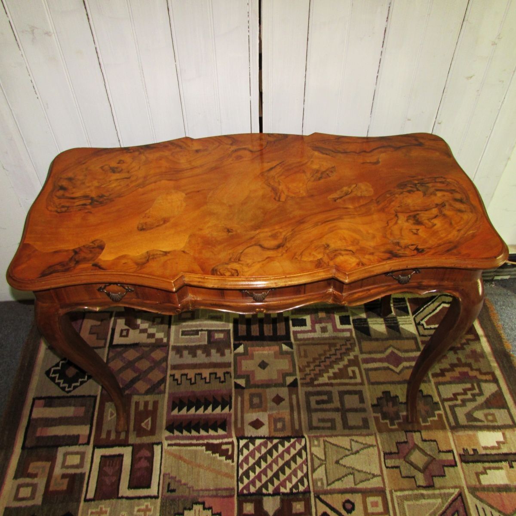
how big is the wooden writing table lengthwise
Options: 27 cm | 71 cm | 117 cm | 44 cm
117 cm
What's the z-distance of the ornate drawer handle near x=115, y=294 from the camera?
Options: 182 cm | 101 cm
182 cm
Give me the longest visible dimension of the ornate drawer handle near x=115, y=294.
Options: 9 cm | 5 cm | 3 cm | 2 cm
9 cm
